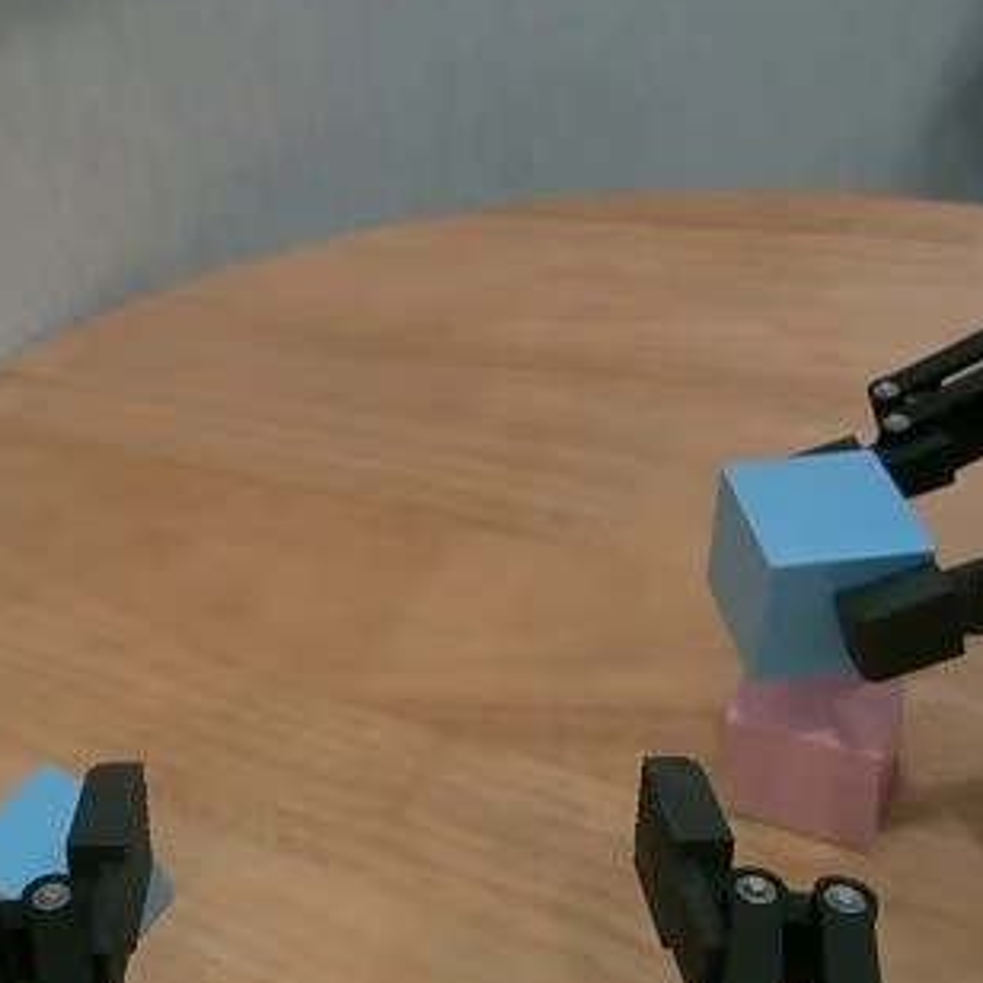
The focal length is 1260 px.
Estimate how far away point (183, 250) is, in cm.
56.8
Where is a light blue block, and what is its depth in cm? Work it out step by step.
Pixel: (815, 525)
Endpoints: (709, 577), (932, 554)
Span in pixels = √((932 − 709)² + (577 − 554)²) = 224 px
True span ≈ 4.3 cm
Depth = focal length × true span ÷ span in pixels = 1260 × 4.3 ÷ 224 = 24.2 cm
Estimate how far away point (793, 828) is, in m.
0.27
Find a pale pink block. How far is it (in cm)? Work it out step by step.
Pixel: (809, 745)
Endpoints: (726, 755), (895, 768)
Span in pixels = √((895 − 726)² + (768 − 755)²) = 169 px
True span ≈ 3.3 cm
Depth = focal length × true span ÷ span in pixels = 1260 × 3.3 ÷ 169 = 24.6 cm
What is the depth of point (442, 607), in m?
0.34
